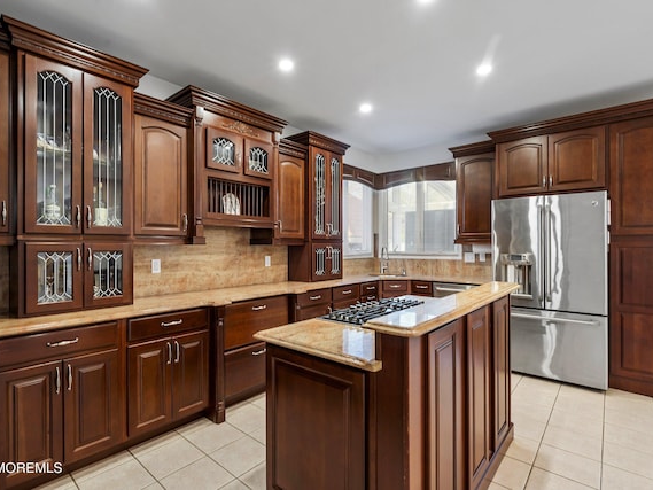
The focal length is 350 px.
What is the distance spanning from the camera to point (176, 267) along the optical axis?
3126 mm

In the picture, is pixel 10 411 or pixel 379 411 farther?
pixel 10 411

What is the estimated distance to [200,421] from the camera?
2769 millimetres

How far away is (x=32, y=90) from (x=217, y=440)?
2.61m

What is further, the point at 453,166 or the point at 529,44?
the point at 453,166

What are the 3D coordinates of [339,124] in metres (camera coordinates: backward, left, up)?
(-4.31, -0.15, 1.50)

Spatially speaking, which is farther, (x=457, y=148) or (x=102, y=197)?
(x=457, y=148)

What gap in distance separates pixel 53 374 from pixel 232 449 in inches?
48.4

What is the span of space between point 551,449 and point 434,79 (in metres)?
3.03

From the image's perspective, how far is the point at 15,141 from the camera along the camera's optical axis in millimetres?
1993

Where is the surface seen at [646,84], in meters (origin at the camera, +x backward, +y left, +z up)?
(-3.28, -2.95, 1.48)

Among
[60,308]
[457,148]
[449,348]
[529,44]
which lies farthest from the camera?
[457,148]

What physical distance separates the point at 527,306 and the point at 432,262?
1.58 meters

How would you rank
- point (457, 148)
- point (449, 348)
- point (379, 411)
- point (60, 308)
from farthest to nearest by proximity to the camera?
point (457, 148)
point (60, 308)
point (449, 348)
point (379, 411)

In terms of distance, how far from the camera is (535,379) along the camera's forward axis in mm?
3709

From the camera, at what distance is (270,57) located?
2727 millimetres

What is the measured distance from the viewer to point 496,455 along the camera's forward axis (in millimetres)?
2224

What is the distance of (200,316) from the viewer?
8.82 feet

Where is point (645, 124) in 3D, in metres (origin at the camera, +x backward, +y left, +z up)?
(-3.26, -2.92, 1.10)

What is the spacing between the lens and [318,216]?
13.5 ft

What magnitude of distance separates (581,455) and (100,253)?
3.55 metres

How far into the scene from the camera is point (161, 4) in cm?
209

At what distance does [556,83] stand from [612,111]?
640 millimetres
